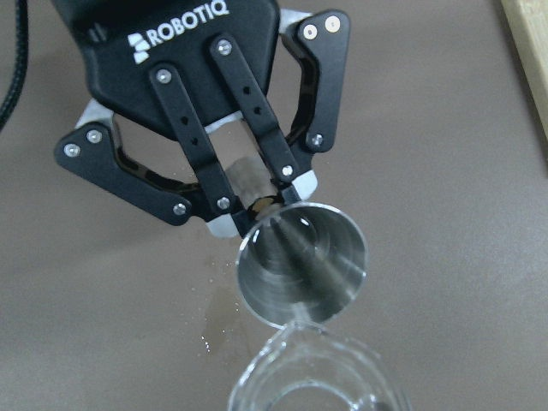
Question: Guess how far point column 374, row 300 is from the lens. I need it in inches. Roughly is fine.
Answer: roughly 12 inches

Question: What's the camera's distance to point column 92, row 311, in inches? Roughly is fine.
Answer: roughly 12 inches

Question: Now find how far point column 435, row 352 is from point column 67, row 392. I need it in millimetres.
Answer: roughly 290 millimetres

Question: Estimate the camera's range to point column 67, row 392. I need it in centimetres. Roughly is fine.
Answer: roughly 31 centimetres

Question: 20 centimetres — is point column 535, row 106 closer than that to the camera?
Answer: nope

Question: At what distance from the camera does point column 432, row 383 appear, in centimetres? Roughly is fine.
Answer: roughly 31 centimetres

